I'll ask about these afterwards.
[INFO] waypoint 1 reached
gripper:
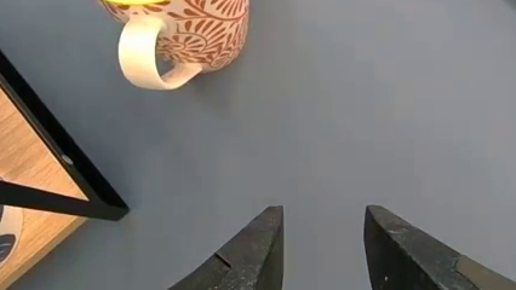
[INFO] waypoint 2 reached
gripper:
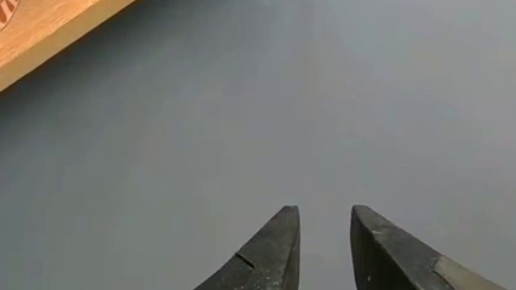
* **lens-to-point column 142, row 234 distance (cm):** 20.6
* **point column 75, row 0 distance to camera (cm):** 19.7
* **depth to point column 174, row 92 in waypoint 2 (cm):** 22.1
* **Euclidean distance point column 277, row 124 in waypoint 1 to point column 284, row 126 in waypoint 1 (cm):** 0.4
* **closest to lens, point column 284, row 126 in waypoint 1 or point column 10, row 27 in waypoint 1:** point column 284, row 126 in waypoint 1
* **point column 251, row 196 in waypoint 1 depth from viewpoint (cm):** 26.8
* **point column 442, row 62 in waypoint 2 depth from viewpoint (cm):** 18.6
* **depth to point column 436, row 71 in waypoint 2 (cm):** 18.6
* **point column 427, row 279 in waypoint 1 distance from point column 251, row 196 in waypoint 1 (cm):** 20.5
